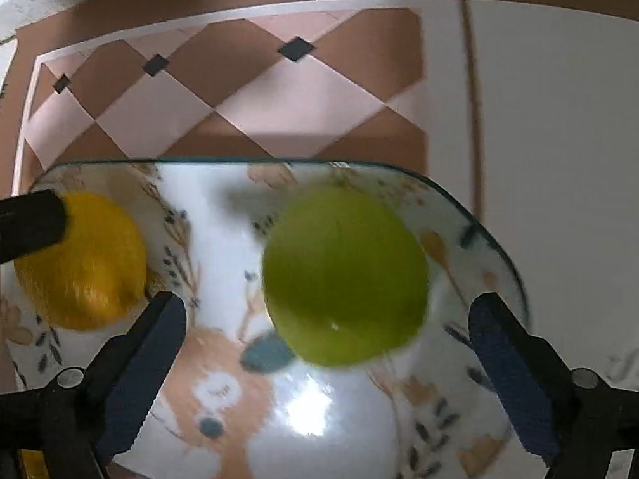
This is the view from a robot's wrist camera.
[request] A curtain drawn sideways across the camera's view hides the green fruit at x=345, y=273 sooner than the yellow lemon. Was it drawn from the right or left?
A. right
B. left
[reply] A
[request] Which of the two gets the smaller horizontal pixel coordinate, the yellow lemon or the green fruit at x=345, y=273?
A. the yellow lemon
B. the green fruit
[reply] A
